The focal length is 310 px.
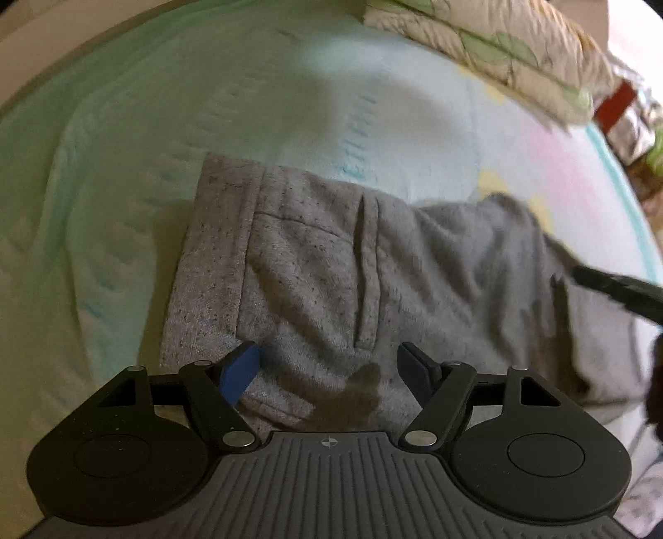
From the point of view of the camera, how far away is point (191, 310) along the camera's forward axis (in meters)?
0.155

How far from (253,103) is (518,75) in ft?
2.118

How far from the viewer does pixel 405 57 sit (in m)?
0.450

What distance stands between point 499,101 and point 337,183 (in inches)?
20.29

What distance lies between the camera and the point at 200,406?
0.070 metres

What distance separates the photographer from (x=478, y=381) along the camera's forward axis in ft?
0.279

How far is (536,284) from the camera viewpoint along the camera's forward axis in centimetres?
23.2

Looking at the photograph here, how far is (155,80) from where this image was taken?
0.257 meters

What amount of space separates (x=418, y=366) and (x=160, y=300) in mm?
152

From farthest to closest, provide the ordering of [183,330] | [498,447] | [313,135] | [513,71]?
[513,71] → [313,135] → [183,330] → [498,447]

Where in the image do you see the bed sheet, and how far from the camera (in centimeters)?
[166,125], 23.2 centimeters

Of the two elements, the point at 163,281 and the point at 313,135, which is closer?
the point at 163,281

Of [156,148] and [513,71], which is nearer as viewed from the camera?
[156,148]

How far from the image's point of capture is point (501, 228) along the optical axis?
0.793 ft

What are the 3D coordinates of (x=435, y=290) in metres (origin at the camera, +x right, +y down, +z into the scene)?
(0.073, 0.010, 0.204)

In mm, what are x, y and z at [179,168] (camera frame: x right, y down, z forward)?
(-118, -85, 214)

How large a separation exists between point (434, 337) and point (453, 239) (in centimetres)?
8.2

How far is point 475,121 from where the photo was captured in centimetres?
39.1
